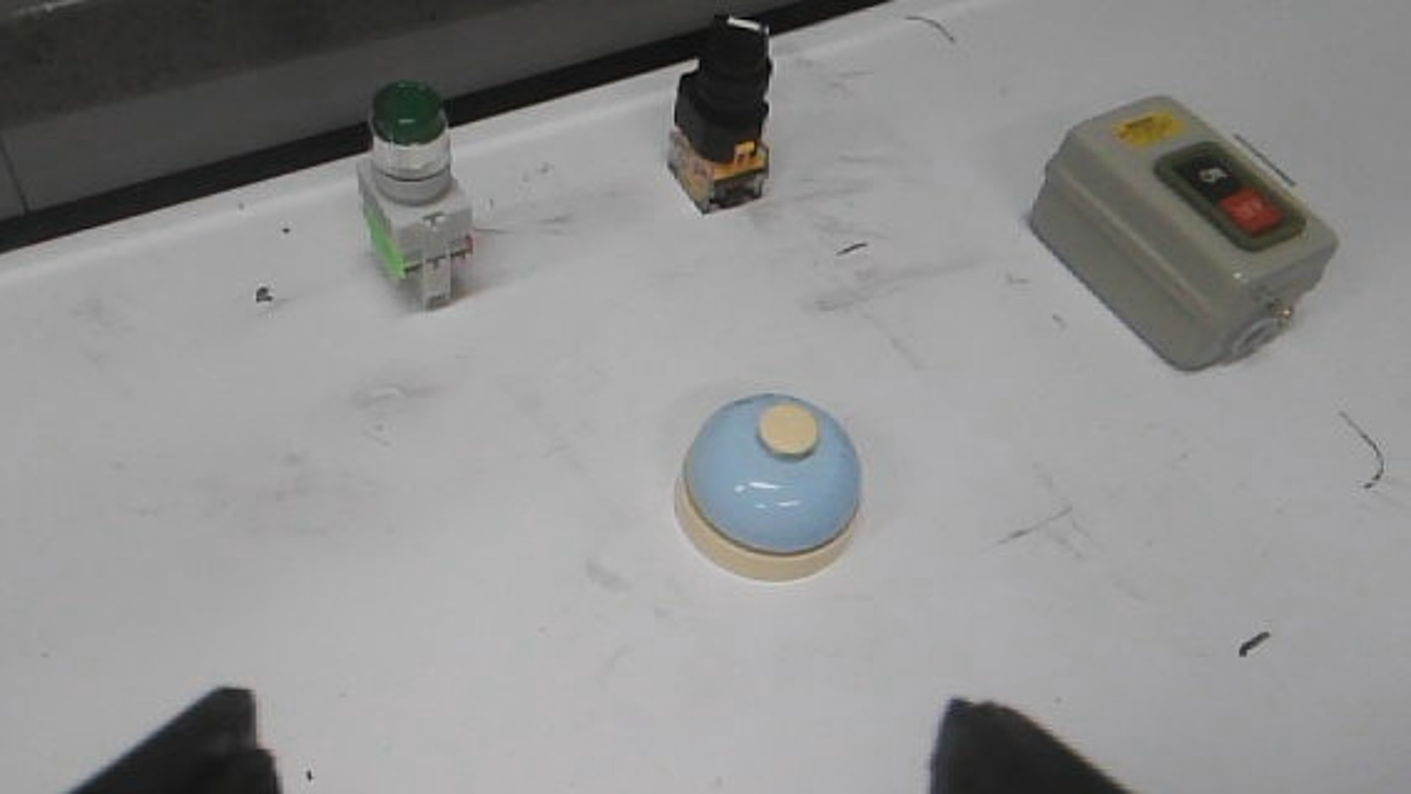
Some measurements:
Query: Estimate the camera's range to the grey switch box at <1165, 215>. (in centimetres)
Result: 44.8 cm.
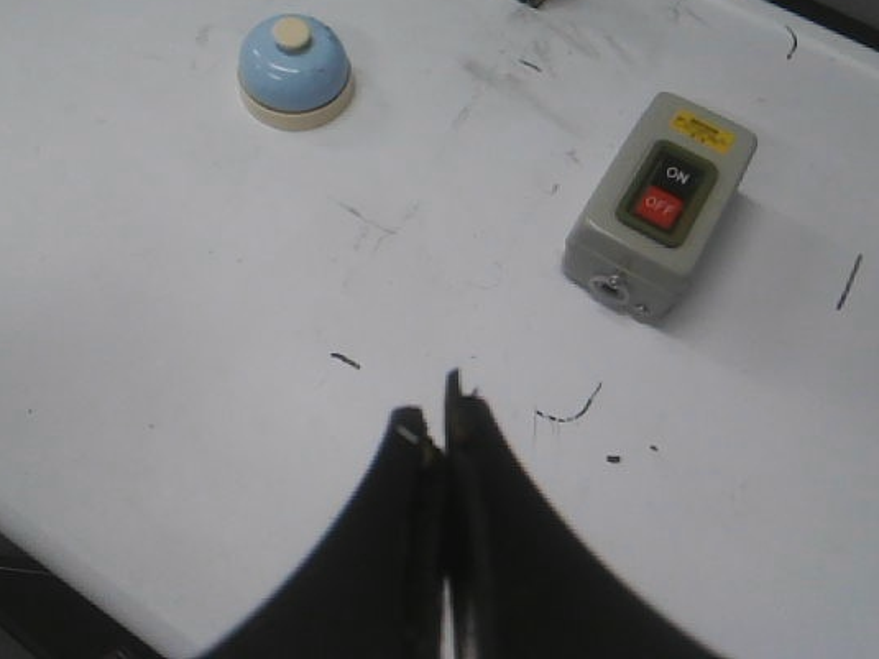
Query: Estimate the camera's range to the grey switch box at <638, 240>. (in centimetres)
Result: 36.1 cm.
